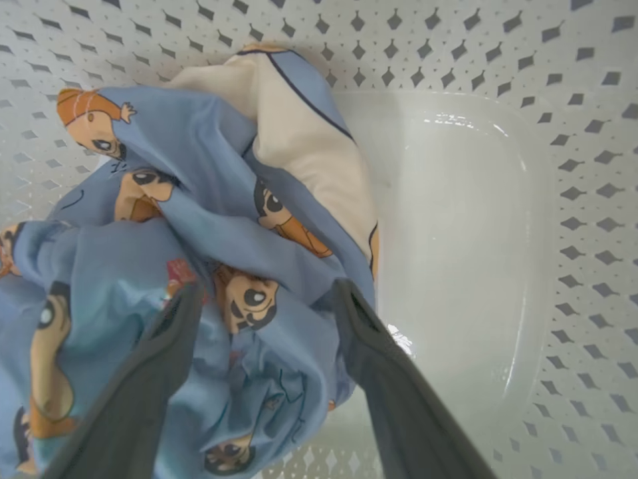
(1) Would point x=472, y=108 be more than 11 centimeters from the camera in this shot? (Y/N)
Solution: Y.
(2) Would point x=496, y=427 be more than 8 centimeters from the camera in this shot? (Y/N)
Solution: Y.
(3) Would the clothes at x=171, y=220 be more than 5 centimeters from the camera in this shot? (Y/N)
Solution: Y.
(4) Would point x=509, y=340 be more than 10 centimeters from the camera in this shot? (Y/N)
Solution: Y.
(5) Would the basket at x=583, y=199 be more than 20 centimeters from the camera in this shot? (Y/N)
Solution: N.
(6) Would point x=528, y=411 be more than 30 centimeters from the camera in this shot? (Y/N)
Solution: N.
